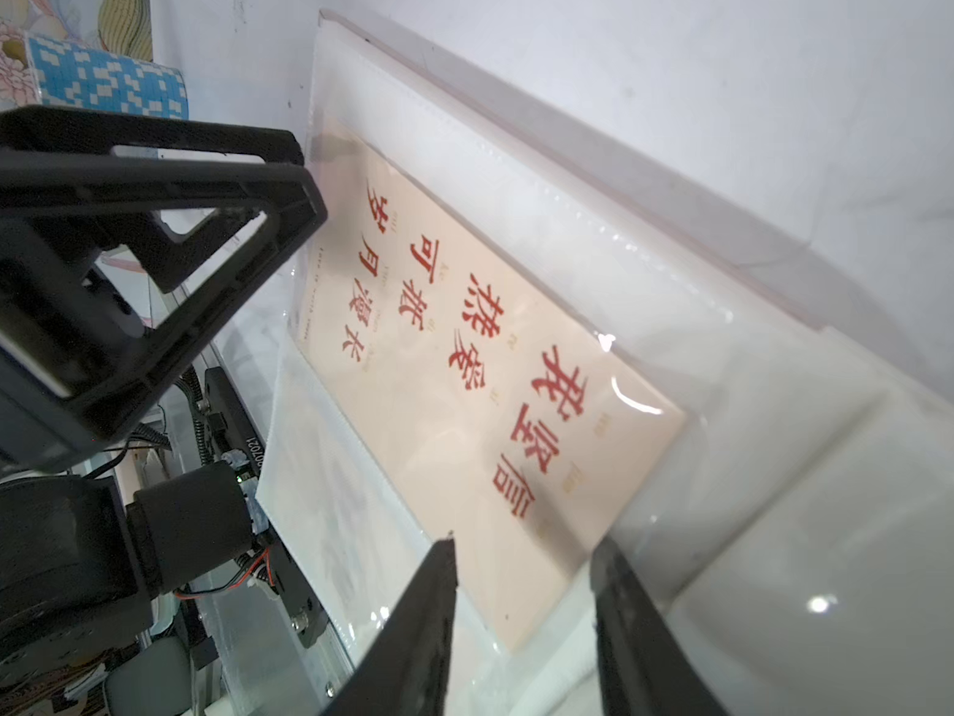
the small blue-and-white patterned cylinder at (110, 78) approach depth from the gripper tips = 21 centimetres
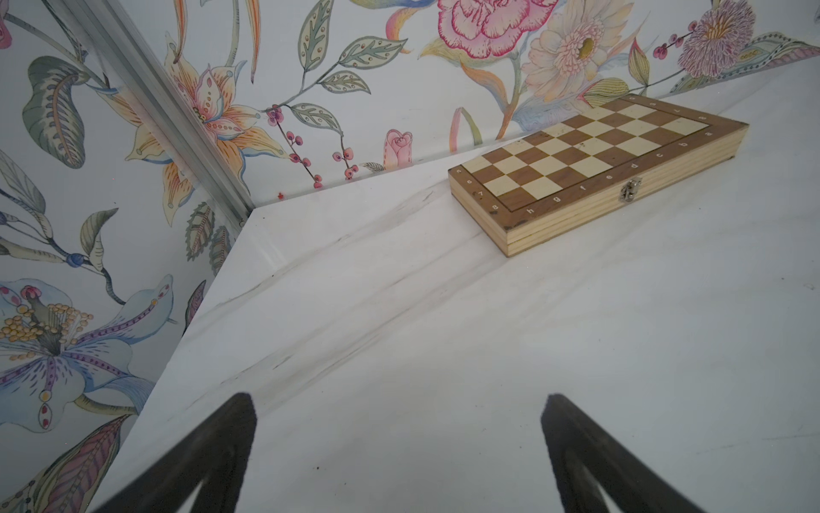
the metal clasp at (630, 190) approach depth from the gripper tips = 18 centimetres
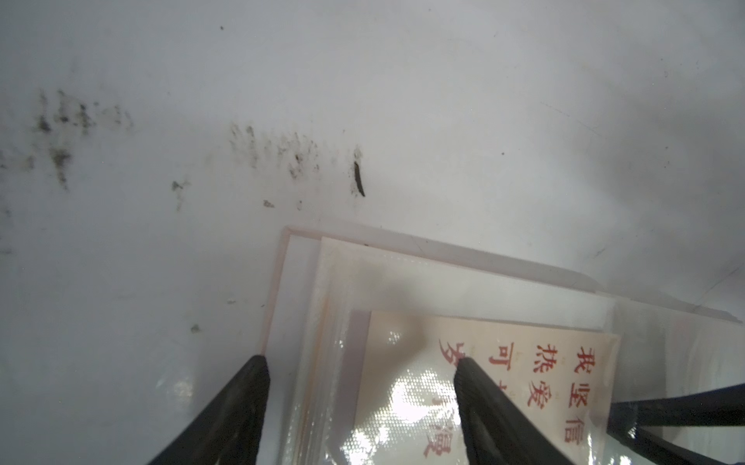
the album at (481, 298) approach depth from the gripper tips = 3 centimetres
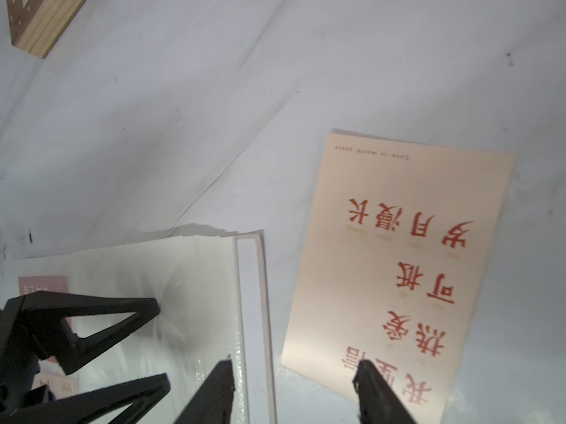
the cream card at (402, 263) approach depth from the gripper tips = 6 centimetres
